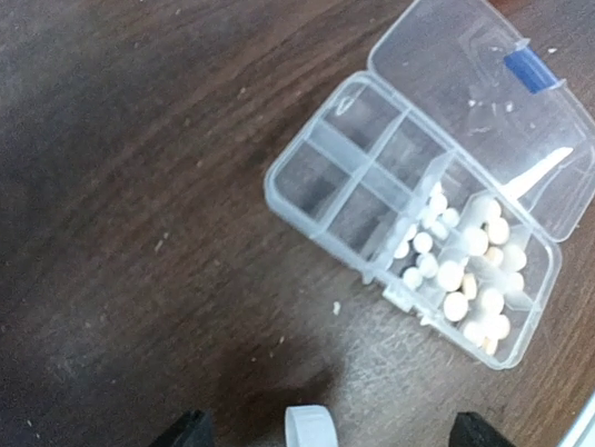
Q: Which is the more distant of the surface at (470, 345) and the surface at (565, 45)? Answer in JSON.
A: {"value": "surface at (565, 45)"}
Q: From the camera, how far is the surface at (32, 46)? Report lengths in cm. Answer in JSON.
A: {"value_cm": 13}
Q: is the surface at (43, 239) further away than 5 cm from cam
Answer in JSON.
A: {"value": true}
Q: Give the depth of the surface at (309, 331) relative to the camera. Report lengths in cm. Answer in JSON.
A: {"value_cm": 13}
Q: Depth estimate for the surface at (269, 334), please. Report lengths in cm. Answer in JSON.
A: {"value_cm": 13}
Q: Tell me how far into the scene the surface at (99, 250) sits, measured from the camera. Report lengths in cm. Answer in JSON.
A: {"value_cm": 12}
